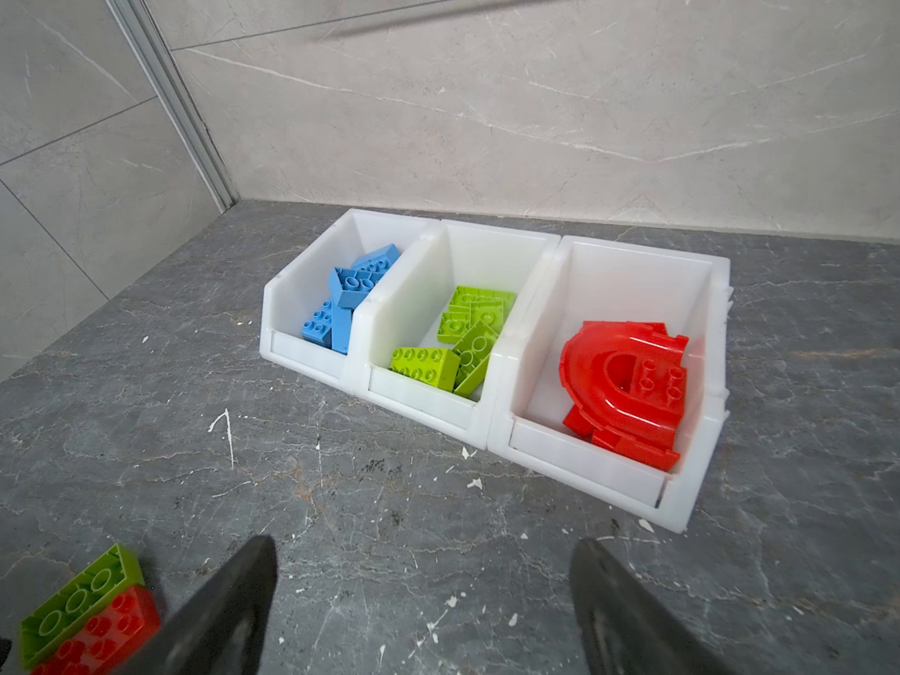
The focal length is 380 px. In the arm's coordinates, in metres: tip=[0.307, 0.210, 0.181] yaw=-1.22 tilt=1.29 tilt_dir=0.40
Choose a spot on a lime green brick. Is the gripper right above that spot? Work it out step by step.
Lime green brick: pixel (89, 594)
Where the gripper would land: (471, 669)
Error right in the picture ~ -0.254 m
Error up in the picture ~ 0.042 m
Picture right, in the arm's axes = (cos(yaw), sin(yaw)) = (cos(-1.22), sin(-1.22)) = (0.344, -0.939)
Picture up, in the arm's axes = (-sin(yaw), cos(yaw)) = (0.939, 0.344)
Move = error right * picture right + error up * picture up = -0.254 * (0.344, -0.939) + 0.042 * (0.939, 0.344) = (-0.048, 0.253) m
Goal = tip + move = (0.307, 0.210) + (-0.048, 0.253) = (0.259, 0.463) m
Distance to move = sqrt((-0.048)**2 + 0.253**2) = 0.258 m
Lined up (within 0.02 m)? 0.258 >= 0.02, so no
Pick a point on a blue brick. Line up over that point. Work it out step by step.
Blue brick: pixel (318, 327)
Where the gripper would land: (471, 669)
Error right in the picture ~ -0.131 m
Error up in the picture ~ 0.261 m
Picture right, in the arm's axes = (cos(yaw), sin(yaw)) = (cos(-1.22), sin(-1.22)) = (0.344, -0.939)
Picture up, in the arm's axes = (-sin(yaw), cos(yaw)) = (0.939, 0.344)
Move = error right * picture right + error up * picture up = -0.131 * (0.344, -0.939) + 0.261 * (0.939, 0.344) = (0.200, 0.213) m
Goal = tip + move = (0.307, 0.210) + (0.200, 0.213) = (0.507, 0.423) m
Distance to move = sqrt(0.200**2 + 0.213**2) = 0.292 m
Already lined up (within 0.02 m)? 0.292 >= 0.02, so no
